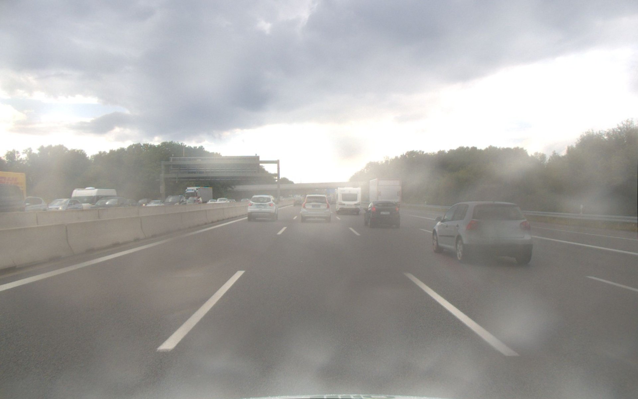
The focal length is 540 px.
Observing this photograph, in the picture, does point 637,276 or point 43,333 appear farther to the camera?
point 637,276

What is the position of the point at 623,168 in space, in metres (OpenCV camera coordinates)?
(23.59, -2.06, 42.26)

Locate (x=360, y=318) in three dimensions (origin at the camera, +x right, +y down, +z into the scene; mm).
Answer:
(460, 1487, 6888)

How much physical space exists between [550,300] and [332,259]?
20.9 ft

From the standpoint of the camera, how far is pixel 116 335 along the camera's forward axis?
6.00 meters

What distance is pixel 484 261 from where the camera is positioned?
470 inches

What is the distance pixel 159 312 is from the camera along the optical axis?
7.17m

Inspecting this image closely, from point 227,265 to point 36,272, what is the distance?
3.78 metres

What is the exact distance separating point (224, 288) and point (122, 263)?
447cm

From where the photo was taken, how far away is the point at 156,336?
593 centimetres

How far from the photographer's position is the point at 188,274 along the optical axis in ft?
35.2

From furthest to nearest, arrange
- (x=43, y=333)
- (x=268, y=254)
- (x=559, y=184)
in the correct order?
(x=559, y=184) > (x=268, y=254) > (x=43, y=333)

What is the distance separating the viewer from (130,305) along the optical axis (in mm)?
7616

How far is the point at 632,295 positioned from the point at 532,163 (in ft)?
211

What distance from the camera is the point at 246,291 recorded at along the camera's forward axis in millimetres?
8835

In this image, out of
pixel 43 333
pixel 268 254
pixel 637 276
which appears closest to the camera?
pixel 43 333

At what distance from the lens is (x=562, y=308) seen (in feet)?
25.0

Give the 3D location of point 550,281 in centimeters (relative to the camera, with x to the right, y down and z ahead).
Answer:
(442, 159, 1049)

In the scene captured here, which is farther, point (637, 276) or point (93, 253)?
point (93, 253)

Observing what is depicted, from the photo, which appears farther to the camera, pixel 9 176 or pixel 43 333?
pixel 9 176

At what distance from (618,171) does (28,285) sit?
45.0 meters

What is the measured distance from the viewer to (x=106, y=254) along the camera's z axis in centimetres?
1419

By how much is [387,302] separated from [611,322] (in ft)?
9.69
